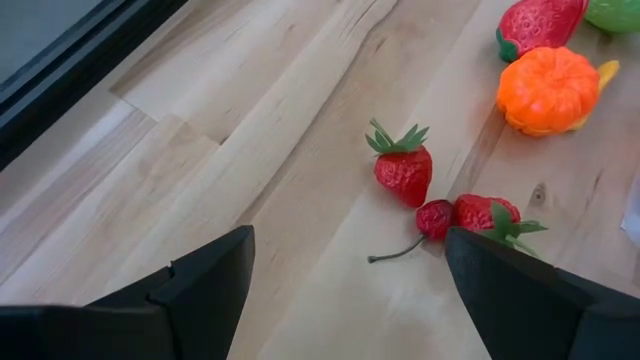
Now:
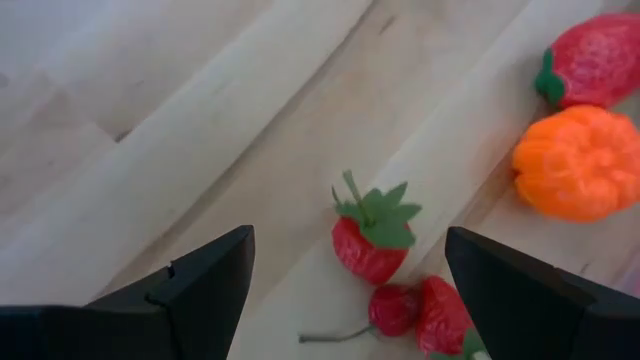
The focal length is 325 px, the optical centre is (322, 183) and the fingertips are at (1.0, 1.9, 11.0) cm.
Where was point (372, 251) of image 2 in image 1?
[403, 160]
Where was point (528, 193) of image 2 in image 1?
[515, 118]
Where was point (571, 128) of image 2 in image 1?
[525, 62]
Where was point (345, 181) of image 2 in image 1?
[372, 125]
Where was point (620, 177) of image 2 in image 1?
[574, 81]
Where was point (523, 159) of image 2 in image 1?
[503, 97]
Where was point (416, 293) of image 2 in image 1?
[451, 206]
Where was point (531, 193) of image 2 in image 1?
[517, 117]
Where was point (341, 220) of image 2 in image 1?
[377, 156]
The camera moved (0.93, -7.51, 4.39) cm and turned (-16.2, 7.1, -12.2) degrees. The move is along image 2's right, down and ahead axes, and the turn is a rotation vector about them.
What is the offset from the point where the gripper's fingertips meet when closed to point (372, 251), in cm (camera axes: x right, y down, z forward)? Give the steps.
In image 1: (403, 160)
Lens distortion: small
Corrected for the turn = (403, 160) rotated by (16.2, -7.1, 12.2) degrees = (378, 80)
Disparity in y = 80 − 251 = -171 px
Pixels from centre = 80 − 183 = -103 px
Depth = (focal length × move down − pixels from centre × move ahead) / disparity = (325 × (-7.51) − (-103) × 4.39) / (-171) = (-2440.75 − (-452.17)) / (-171) = -1988.58 / (-171) = 11.6 cm
Right of the camera = (x − centre x) × depth / focal length = (372 − 322) × 11.6 / 325 = 1.8 cm
Down from the camera = (y − centre y) × depth / focal length = (251 − 183) × 11.6 / 325 = 2.4 cm
From the fingertips = (right, down, depth) − fingertips = (1.8, 2.4, 11.6) − (1.0, 1.9, 11.0) = (0.8, 0.5, 0.6) cm
Is that point where the fingertips would close? yes
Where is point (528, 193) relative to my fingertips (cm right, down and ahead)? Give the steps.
In image 1: (515, 118)
Lens distortion: small
Corrected for the turn = (515, 118) rotated by (16.2, -7.1, 12.2) degrees = (496, 64)
Disparity in y = 64 − 193 = -129 px
Pixels from centre = 64 − 183 = -119 px
Depth = (focal length × move down − pixels from centre × move ahead) / disparity = (325 × (-7.51) − (-119) × 4.39) / (-129) = (-2440.75 − (-522.41)) / (-129) = -1918.34 / (-129) = 14.9 cm
Right of the camera = (x − centre x) × depth / focal length = (528 − 322) × 14.9 / 325 = 9.4 cm
Down from the camera = (y − centre y) × depth / focal length = (193 − 183) × 14.9 / 325 = 0.5 cm
From the fingertips = (right, down, depth) − fingertips = (9.4, 0.5, 14.9) − (1.0, 1.9, 11.0) = (8.4, -1.4, 3.9) cm
Is that point where the fingertips would close? no
